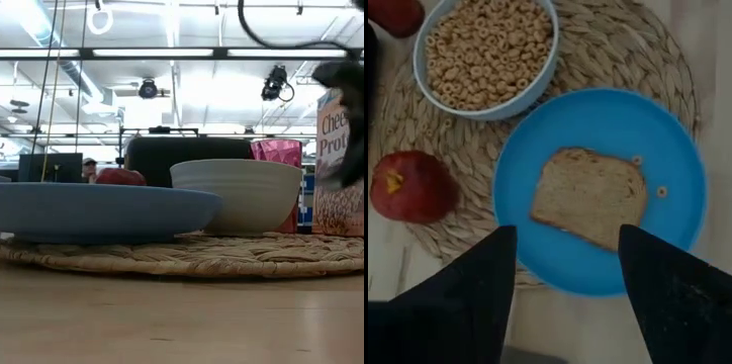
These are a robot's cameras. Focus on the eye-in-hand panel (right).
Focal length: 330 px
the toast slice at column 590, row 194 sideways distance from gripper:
Right 3.7 centimetres
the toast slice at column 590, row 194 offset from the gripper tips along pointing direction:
20.6 centimetres
